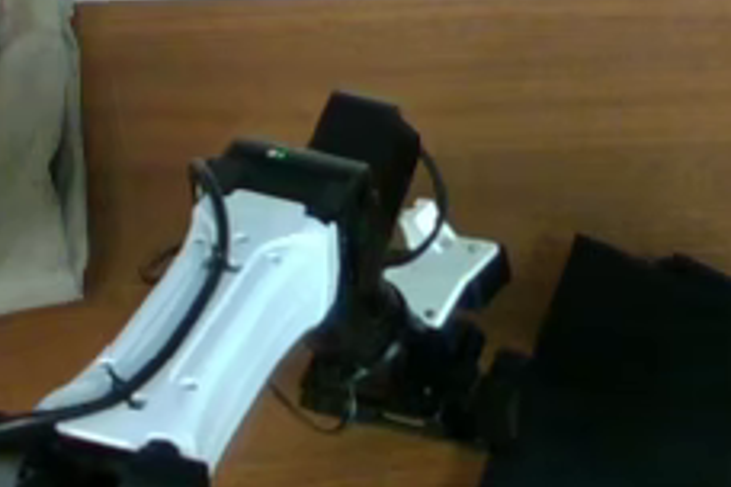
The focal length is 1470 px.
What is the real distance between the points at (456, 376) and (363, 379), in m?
0.051
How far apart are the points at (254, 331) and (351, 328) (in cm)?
16.4
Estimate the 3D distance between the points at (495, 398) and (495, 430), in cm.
1.8
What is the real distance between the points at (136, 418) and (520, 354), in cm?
33.0
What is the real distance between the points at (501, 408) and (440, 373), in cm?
3.9
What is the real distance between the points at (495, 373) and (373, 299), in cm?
9.8
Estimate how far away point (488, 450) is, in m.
0.820
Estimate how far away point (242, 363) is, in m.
0.601
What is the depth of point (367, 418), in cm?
91.6
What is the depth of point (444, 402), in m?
0.810
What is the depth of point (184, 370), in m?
0.570
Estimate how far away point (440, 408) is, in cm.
80.9
